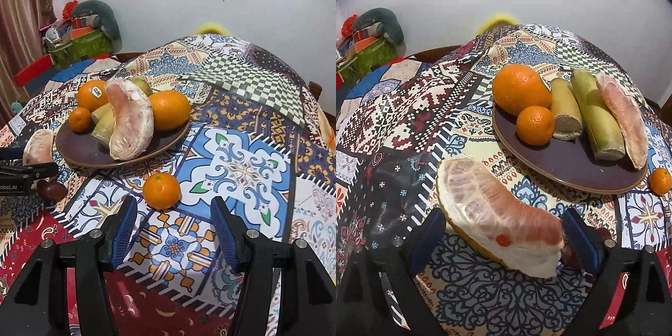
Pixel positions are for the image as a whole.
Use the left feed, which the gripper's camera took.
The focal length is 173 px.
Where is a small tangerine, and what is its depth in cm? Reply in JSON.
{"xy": [161, 191], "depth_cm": 14.2}
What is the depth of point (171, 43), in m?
0.41
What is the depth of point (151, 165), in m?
0.19
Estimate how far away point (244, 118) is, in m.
0.24
